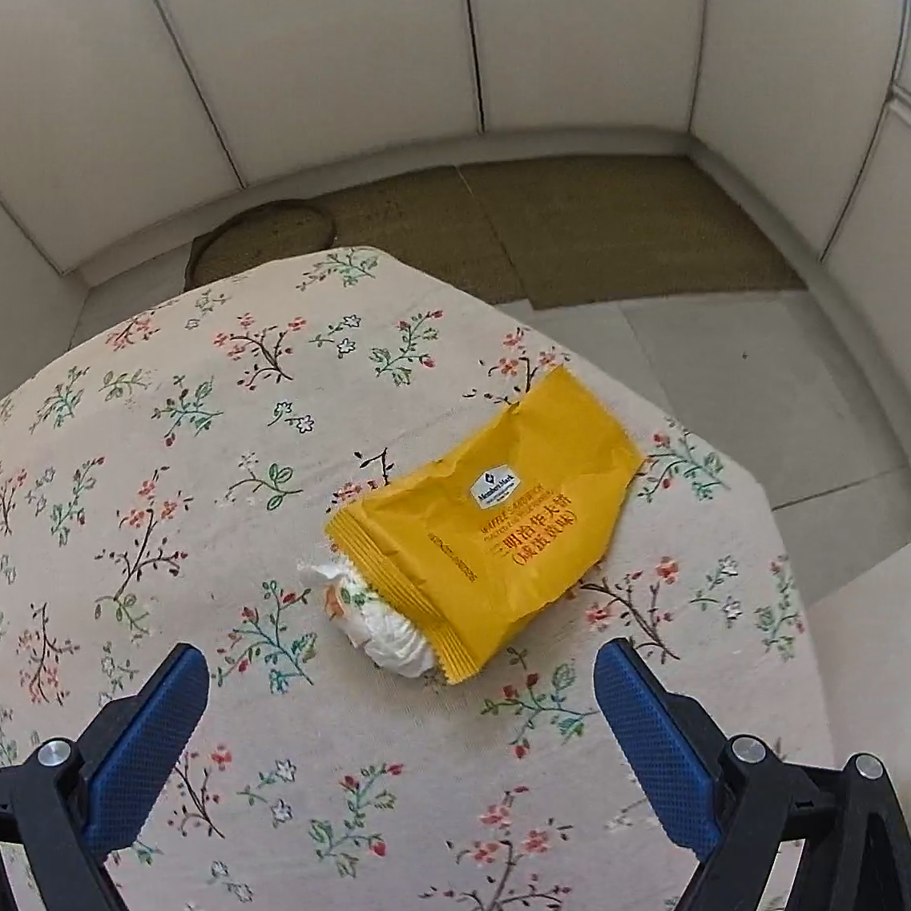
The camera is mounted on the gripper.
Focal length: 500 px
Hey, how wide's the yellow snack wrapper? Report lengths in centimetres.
That'd be about 6.9 centimeters.

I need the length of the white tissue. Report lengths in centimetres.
Estimated 5.5 centimeters.

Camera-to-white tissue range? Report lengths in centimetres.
16.8 centimeters or so.

